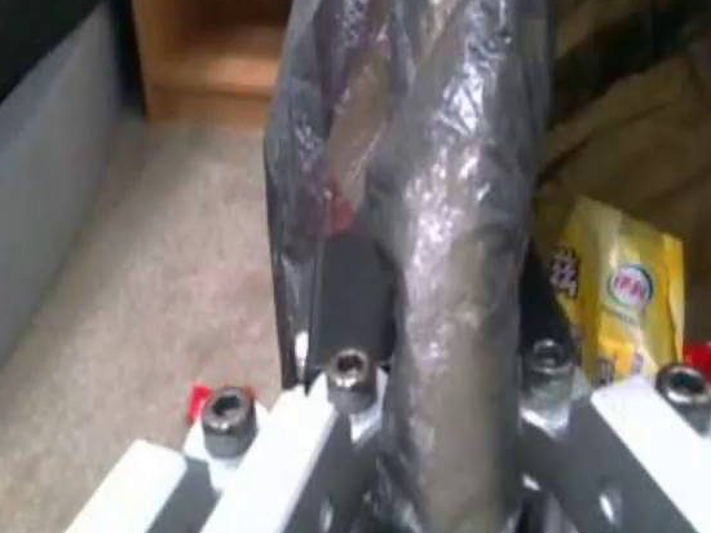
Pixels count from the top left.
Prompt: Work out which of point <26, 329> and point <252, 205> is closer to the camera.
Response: Point <26, 329> is closest.

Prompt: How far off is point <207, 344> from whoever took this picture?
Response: It's 29.6 inches away.

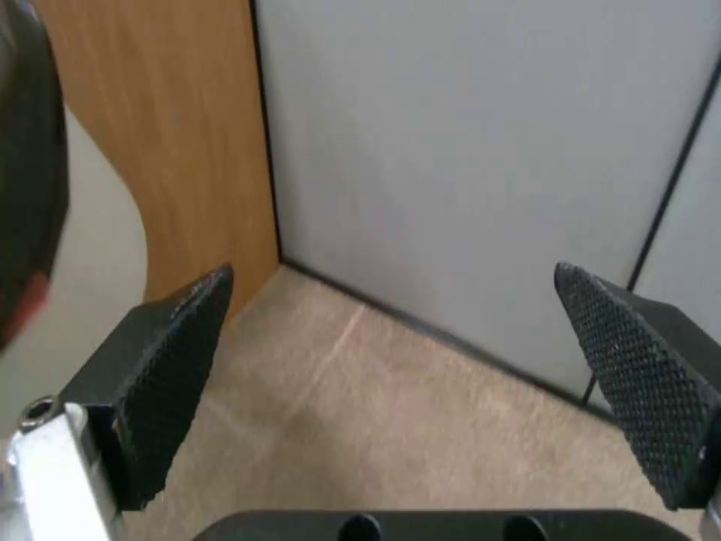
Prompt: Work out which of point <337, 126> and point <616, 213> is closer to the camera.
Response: Point <616, 213> is closest.

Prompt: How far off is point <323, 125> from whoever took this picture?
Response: It's 21.3 inches away.

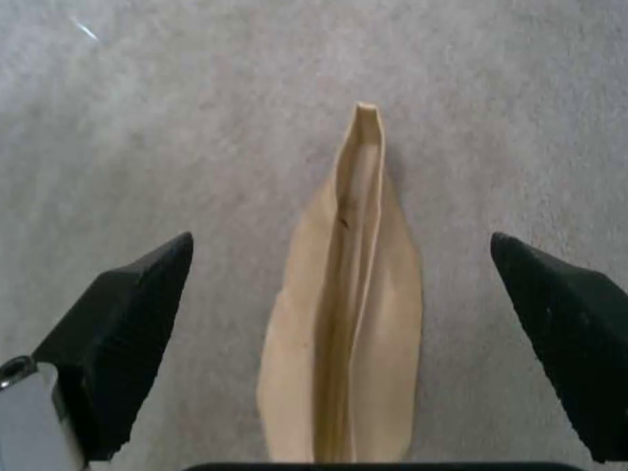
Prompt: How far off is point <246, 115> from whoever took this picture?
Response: It's 10.1 inches away.

